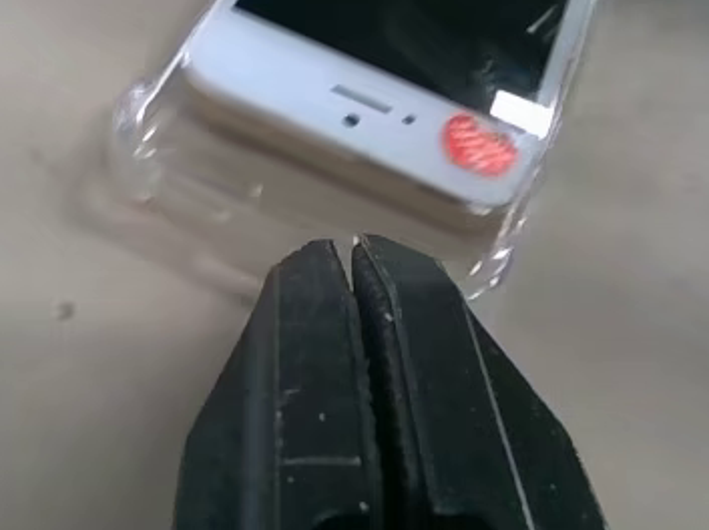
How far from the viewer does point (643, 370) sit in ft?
0.35

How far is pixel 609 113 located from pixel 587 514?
0.292 ft

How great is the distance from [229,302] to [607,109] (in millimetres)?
74

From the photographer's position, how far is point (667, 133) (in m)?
0.14

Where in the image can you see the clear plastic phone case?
(157, 157)

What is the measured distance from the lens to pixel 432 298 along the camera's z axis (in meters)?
0.08

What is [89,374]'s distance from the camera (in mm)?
91

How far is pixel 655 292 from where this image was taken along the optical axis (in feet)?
0.38

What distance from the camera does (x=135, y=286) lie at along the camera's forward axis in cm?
9.9

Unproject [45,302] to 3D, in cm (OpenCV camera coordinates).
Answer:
(-3.8, 0.5, 9.5)

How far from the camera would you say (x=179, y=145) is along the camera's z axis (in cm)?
11.3

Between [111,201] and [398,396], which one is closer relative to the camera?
[398,396]

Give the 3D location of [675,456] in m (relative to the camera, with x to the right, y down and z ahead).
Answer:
(0.039, 0.023, 0.101)

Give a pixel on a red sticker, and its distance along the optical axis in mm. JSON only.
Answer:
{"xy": [483, 141], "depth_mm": 118}

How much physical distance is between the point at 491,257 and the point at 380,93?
0.096 feet

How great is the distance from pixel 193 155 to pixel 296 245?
2.0cm

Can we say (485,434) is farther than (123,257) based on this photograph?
No

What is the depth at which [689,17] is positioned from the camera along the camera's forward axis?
0.15 meters
